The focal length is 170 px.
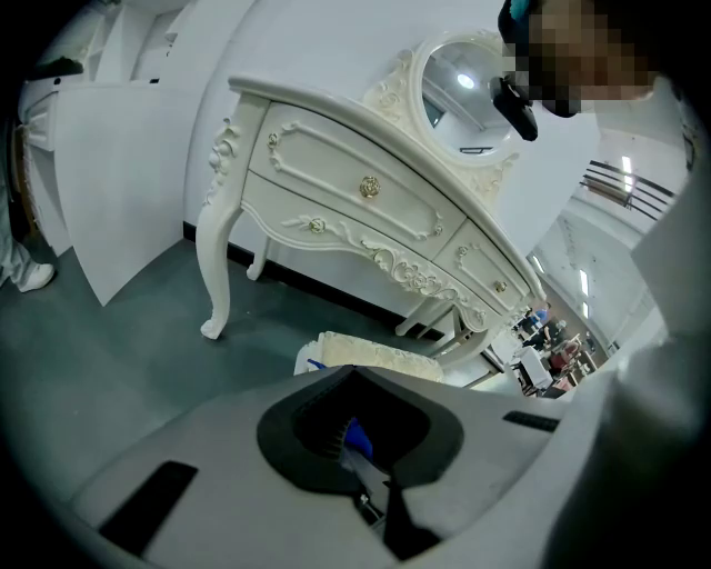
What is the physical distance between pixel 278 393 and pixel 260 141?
0.324 m

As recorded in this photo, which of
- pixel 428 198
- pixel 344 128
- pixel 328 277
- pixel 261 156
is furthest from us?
pixel 328 277

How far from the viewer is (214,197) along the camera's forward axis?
0.793 feet

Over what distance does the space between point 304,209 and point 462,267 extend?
0.354 metres

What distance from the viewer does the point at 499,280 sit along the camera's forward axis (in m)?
0.352

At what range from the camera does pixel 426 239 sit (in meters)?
0.309

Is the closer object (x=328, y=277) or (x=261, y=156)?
(x=261, y=156)

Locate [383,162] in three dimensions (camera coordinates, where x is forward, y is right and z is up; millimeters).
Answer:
(218, 44, 183)

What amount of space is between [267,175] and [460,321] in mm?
952

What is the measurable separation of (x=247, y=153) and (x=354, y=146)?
180 millimetres

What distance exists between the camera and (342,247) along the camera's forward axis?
12.33 inches

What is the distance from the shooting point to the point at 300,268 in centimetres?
86.2

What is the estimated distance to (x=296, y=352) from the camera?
683 millimetres

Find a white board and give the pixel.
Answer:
[121, 188]

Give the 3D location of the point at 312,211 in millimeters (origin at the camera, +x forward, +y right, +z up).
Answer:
(260, -68, 121)

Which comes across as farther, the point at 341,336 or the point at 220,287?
the point at 220,287

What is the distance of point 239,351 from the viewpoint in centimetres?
55.5

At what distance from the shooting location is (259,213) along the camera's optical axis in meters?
0.263
